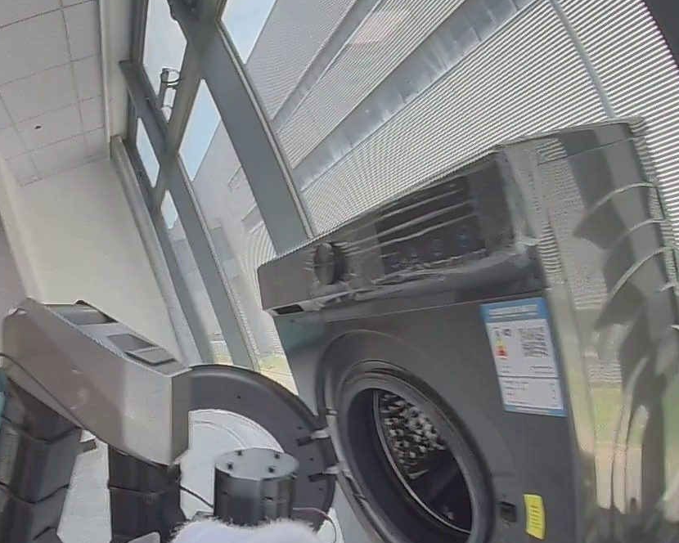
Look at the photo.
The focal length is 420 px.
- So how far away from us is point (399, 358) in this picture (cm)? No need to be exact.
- 57 cm.
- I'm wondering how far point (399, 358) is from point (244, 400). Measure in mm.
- Roughly 358 mm.
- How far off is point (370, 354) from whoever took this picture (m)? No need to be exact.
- The camera is 0.62 m from point (370, 354).
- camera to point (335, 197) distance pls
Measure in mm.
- 1593 mm or so.
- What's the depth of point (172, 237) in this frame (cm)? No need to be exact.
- Its depth is about 431 cm.
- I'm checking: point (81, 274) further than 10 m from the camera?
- Nope.
